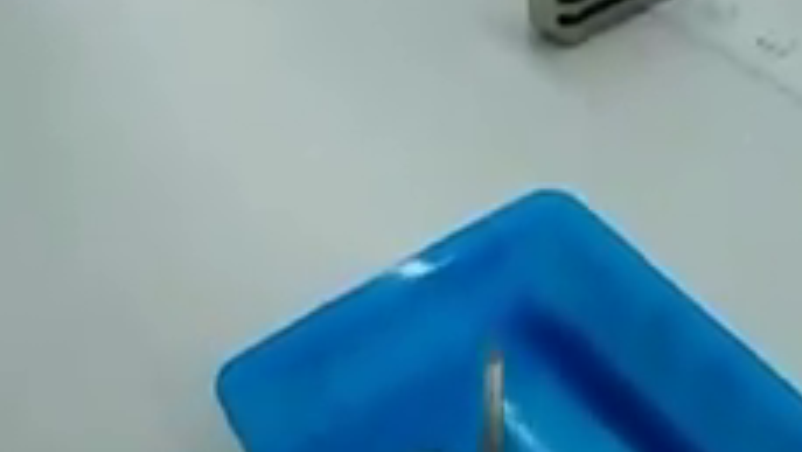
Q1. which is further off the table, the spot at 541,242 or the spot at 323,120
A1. The spot at 541,242.

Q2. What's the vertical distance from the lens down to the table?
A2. 8.4 inches.

